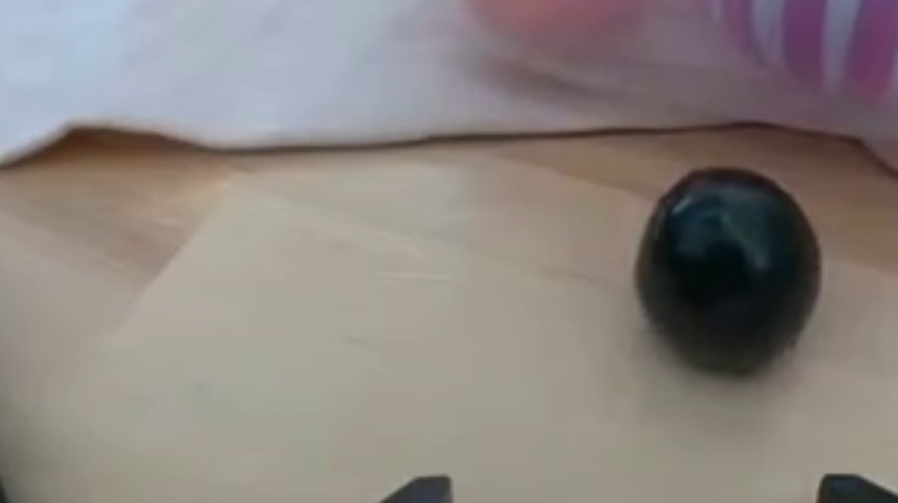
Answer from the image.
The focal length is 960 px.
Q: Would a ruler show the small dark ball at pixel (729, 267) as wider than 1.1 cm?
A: Yes
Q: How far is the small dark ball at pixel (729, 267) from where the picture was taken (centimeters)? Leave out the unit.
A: 10.8
